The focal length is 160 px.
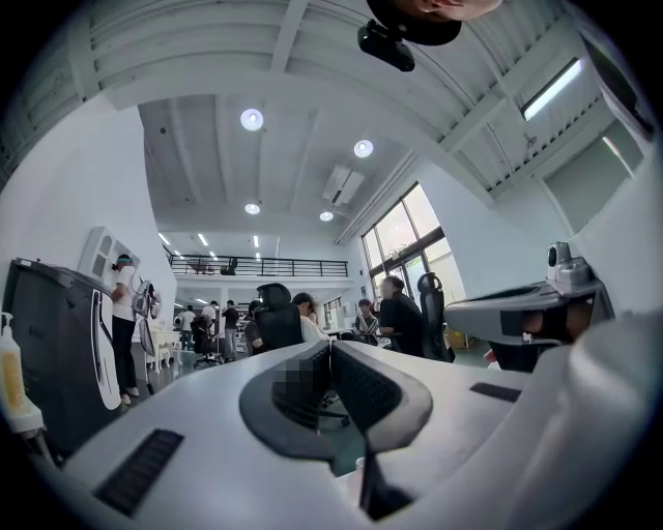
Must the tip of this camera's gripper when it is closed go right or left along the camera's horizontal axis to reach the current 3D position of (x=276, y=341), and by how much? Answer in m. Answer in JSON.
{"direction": "left", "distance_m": 0.385}

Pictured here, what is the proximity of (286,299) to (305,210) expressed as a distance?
21.268 ft

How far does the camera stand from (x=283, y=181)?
5369 mm

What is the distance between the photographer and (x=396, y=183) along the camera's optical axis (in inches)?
181.96

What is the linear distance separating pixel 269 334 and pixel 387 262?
5.15 metres

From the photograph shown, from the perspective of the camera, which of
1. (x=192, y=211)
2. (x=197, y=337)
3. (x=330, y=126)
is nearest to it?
(x=197, y=337)

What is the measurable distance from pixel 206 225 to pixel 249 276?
2846 mm

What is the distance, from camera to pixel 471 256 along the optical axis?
2.63 metres

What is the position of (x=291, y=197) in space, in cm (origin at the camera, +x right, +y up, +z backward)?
(-158.7, 288.1, -612.1)

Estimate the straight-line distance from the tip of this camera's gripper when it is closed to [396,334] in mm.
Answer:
1294

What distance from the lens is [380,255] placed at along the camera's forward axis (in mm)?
5812

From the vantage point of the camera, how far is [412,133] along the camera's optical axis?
1170 mm

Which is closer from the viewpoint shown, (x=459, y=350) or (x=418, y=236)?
(x=459, y=350)

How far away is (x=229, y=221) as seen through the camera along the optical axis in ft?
18.78

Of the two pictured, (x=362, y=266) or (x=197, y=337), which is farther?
(x=362, y=266)

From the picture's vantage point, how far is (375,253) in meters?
6.17

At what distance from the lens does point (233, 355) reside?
9.601 ft

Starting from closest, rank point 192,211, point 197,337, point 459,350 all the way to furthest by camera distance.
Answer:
point 459,350, point 197,337, point 192,211

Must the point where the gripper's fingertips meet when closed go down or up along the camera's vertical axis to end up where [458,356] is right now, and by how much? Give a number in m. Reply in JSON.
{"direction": "down", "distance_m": 1.374}

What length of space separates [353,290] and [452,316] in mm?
6978

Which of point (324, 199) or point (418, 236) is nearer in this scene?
point (418, 236)

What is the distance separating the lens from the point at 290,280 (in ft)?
19.63

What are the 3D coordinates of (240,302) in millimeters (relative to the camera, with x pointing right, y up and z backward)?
(-3954, -1646, -6334)

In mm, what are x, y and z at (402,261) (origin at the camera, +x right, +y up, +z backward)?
(2388, 151, -4852)

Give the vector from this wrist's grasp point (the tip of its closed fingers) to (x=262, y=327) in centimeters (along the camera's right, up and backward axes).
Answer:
(-51.4, -41.4, -97.5)

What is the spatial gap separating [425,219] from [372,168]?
8.844 feet

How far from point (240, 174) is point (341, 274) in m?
5.88
